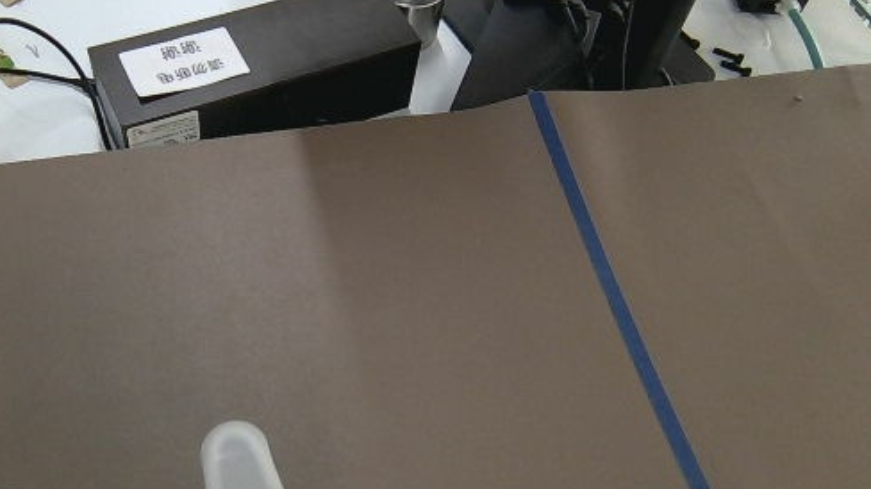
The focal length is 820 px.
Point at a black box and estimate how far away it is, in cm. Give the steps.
Pixel: (329, 54)
Edges: (107, 113), (415, 35)
Span in the image = sqrt((415 - 107)^2 + (113 - 35)^2) = 318 px
True span ≈ 22.7 cm
Depth = focal length * true span / span in the image = 820 * 22.7 / 318 = 58.5 cm
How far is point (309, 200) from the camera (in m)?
0.475
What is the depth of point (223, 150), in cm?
49.0
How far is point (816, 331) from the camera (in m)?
0.448
